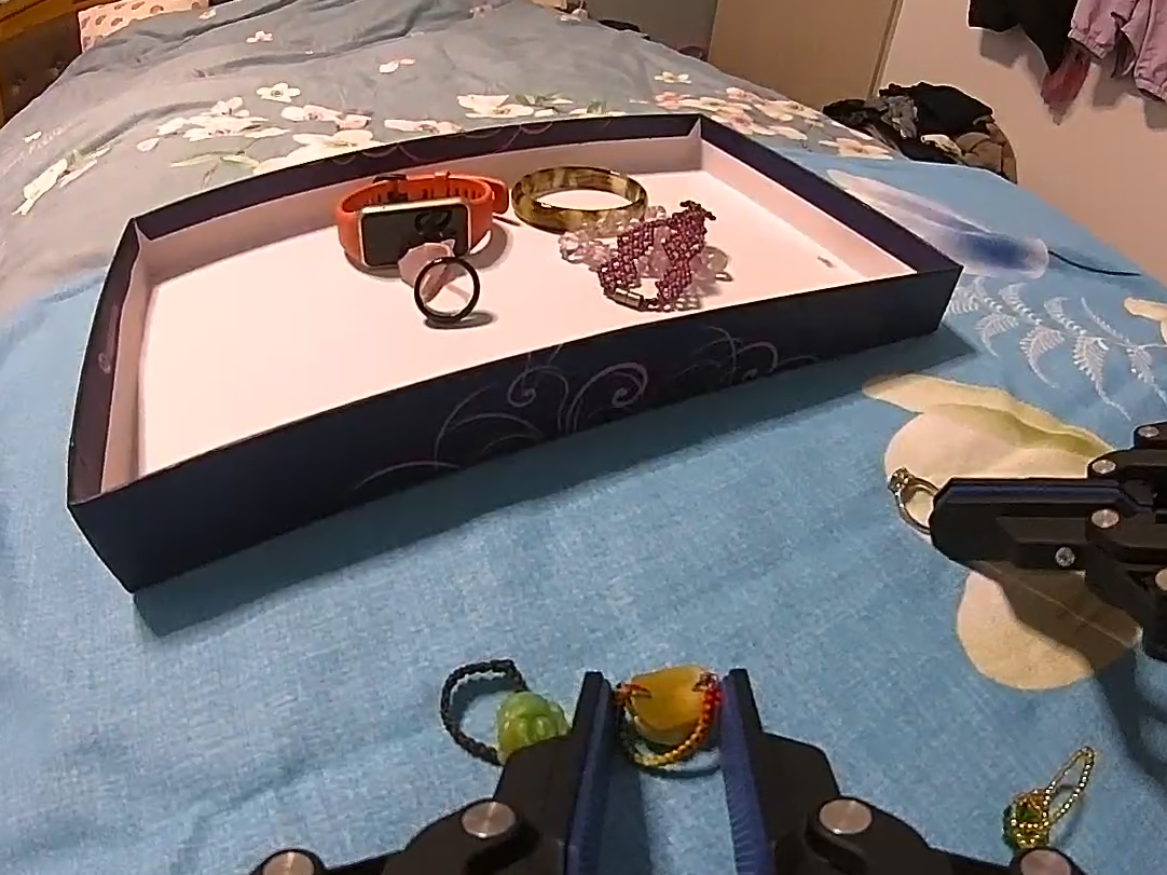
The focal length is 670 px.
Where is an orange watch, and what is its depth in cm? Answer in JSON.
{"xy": [395, 214], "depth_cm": 21.1}
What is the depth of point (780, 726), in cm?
13.3
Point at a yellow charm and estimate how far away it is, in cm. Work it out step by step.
Location: (664, 701)
Endpoints: (663, 669), (682, 742)
Span in the image = sqrt((682 - 663)**2 + (742 - 669)**2) = 75 px
Real span ~ 1.5 cm
Depth = focal length * real span / span in the image = 670 * 1.5 / 75 = 13.4 cm
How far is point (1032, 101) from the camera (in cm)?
125.3
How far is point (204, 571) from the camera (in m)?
0.134
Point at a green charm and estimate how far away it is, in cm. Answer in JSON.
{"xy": [526, 721], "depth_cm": 11.6}
